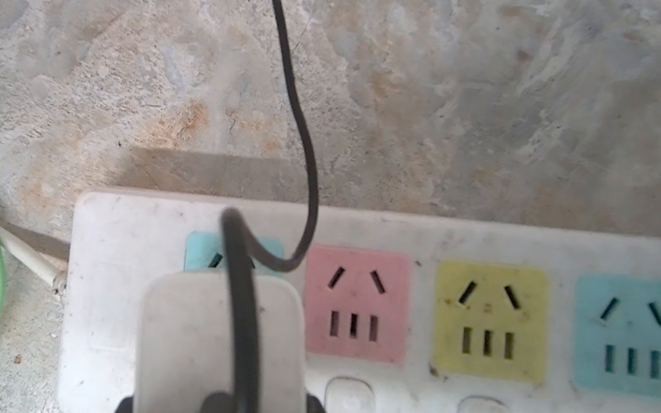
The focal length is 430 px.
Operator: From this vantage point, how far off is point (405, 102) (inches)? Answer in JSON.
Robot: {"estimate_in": 7.4}
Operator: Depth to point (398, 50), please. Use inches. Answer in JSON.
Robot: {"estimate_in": 7.4}
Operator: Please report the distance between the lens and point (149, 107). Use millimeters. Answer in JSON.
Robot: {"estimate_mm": 173}
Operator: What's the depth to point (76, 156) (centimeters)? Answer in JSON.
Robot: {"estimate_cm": 16.9}
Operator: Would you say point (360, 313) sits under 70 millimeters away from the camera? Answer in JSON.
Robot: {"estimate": false}
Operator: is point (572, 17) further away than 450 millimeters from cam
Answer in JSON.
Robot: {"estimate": false}
